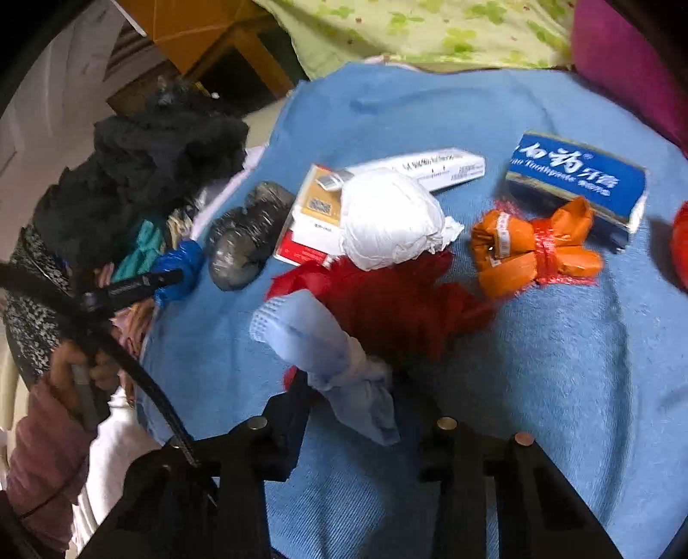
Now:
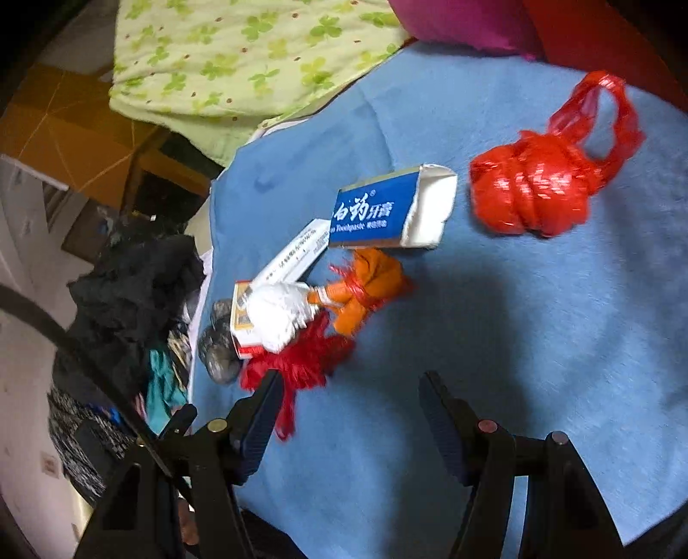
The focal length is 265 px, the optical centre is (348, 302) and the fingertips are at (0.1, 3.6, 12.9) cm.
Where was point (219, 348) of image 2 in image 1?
[242, 237]
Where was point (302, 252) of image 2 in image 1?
[441, 168]
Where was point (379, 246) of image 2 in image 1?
[596, 212]
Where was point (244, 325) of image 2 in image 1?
[315, 214]
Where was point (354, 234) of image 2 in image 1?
[556, 181]
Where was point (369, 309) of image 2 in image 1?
[536, 279]
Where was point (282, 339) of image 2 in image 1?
[397, 253]
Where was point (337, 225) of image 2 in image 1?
[527, 161]
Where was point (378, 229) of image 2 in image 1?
[596, 194]
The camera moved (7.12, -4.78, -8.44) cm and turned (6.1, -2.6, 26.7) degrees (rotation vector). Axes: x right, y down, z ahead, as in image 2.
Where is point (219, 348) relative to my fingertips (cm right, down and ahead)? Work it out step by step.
Same point in image 1: (242, 237)
Lens distortion: too large to triangulate
Depth by eye: about 31.2 cm
Right of the camera: about -16.8 cm
Down from the camera: about 5.9 cm
From the fingertips = (right, down, depth) - fingertips = (-16.8, 5.9, 31.2) - (0.1, 3.6, 12.9) = (-16.9, 2.3, 18.3) cm
Between the fingers? no
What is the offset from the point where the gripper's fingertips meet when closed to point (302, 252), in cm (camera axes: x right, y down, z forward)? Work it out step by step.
Same point in image 1: (441, 168)
Lens distortion: noticeable, but triangulation still works here
Without the rotation = (441, 168) rotated by (-6.1, 2.6, -26.7) degrees = (388, 171)
Parallax in x = 388 - 302 = 86 px
Pixels from centre = 388 - 348 = 40 px
Depth = (focal length * move right - pixels from centre * move ahead) / parallax = (265 * 7.12 - 40 * (-8.44)) / 86 = (1886.8 - (-337.6)) / 86 = 2224.4 / 86 = 25.9 cm
Right of the camera: about -4.6 cm
Down from the camera: about -5.1 cm
From the fingertips = (right, down, depth) - fingertips = (-4.6, -5.1, 25.9) - (0.1, 3.6, 12.9) = (-4.7, -8.7, 13.0) cm
Between the fingers? no
